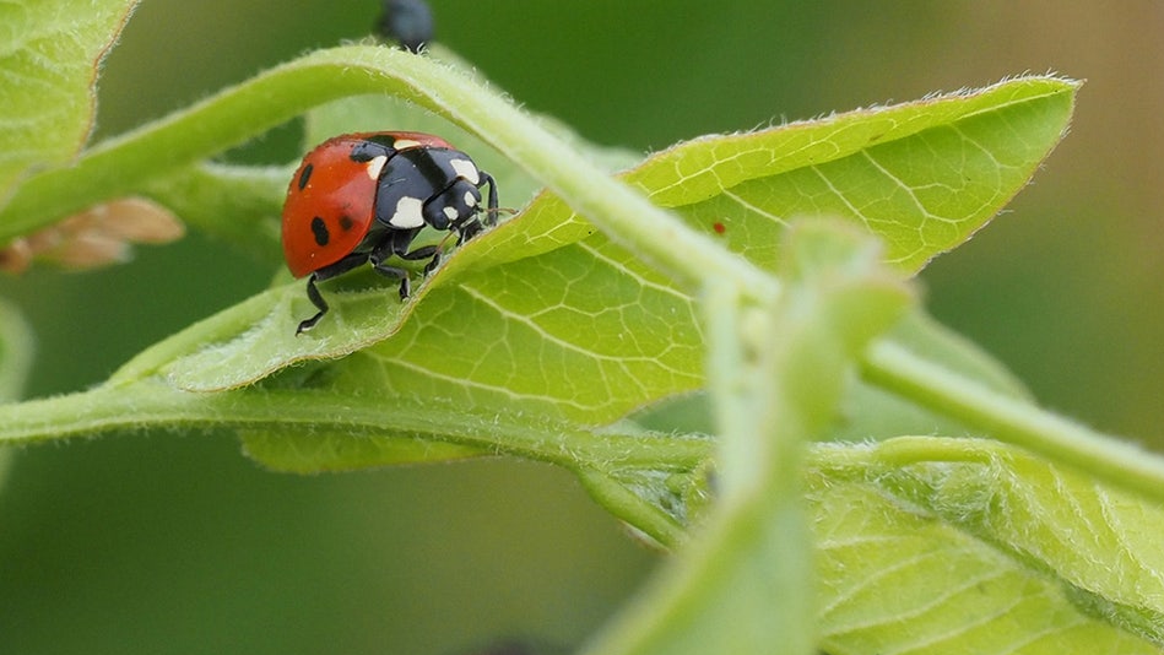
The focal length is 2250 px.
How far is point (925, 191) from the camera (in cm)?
6.8
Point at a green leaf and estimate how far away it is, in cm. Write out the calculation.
Position in the image: (633, 314)
Edges: (125, 373), (1067, 115)
Span in the image = sqrt((1067 - 125)^2 + (373 - 115)^2) = 977 px
Physical span ≈ 3.0 cm
Distance = focal length * physical span / span in the image = 2250 * 3.0 / 977 = 6.9 cm
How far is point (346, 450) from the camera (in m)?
0.07
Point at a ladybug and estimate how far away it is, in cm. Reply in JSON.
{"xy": [378, 206], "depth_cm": 7.8}
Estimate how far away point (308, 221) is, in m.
0.07
